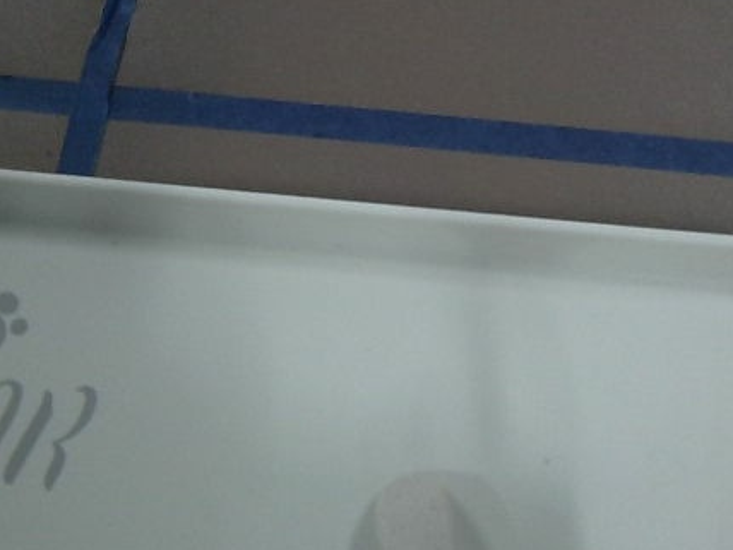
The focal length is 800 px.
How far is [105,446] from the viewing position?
7.47 inches

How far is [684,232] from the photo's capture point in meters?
0.199

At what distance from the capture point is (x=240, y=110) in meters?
0.213

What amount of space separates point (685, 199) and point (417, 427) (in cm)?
9.0

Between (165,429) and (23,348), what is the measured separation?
0.132 feet

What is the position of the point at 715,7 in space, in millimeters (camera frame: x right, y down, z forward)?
(97, -74, 215)

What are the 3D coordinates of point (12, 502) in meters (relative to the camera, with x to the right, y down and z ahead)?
(-0.080, 0.052, 0.187)

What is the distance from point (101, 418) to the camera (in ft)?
0.628

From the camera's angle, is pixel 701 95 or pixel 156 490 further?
pixel 701 95

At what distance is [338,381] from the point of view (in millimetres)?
191

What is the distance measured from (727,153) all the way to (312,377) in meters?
0.122

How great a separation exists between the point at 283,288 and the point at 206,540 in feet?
0.197

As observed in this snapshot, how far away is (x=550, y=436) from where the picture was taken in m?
0.185

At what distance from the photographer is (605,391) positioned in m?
0.187

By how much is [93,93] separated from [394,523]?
136mm

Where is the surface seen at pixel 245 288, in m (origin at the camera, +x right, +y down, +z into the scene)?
(-0.030, 0.003, 0.198)

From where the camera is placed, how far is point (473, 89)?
211mm

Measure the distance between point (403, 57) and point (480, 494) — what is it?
11.5 cm

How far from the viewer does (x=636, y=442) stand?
0.603 ft

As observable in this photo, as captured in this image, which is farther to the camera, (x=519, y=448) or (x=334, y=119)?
(x=334, y=119)

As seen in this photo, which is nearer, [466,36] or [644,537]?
[644,537]
